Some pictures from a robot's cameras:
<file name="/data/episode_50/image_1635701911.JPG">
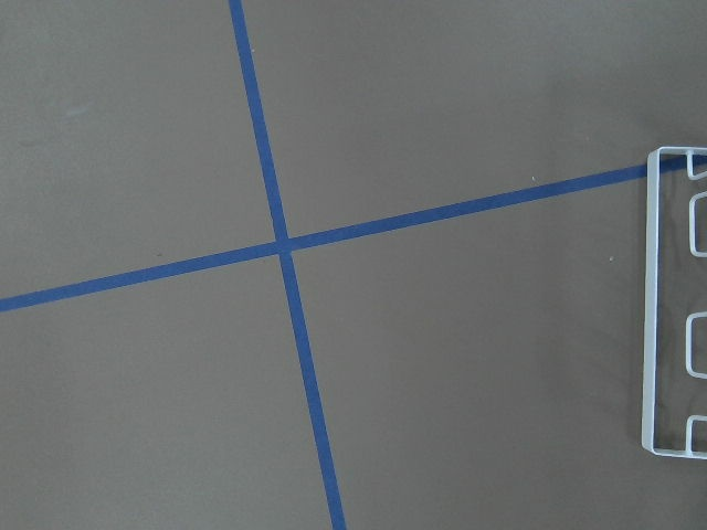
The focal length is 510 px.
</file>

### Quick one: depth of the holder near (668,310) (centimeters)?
Approximately 38.9 centimetres.

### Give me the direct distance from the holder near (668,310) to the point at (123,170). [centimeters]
Approximately 43.7 centimetres.

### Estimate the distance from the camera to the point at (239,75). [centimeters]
Approximately 40.9 centimetres.

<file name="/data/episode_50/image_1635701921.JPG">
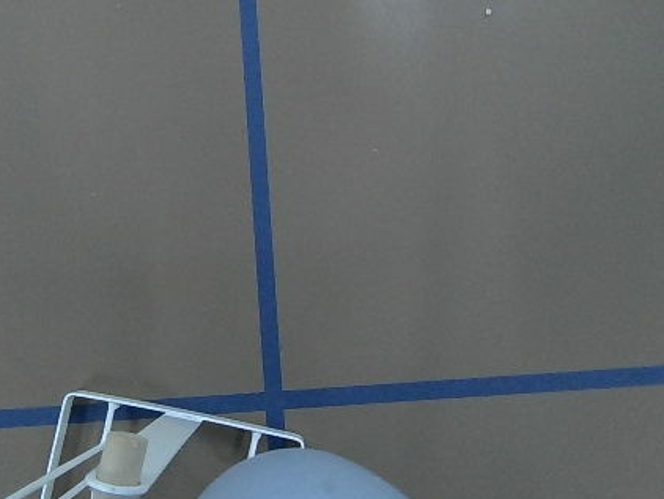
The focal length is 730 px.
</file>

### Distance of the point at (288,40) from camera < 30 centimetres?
No.

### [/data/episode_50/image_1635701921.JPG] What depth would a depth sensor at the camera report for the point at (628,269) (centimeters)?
Approximately 41.9 centimetres.

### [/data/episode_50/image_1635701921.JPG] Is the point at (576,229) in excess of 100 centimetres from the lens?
No.

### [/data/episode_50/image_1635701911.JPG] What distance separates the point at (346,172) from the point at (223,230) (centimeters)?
Approximately 10.6 centimetres.

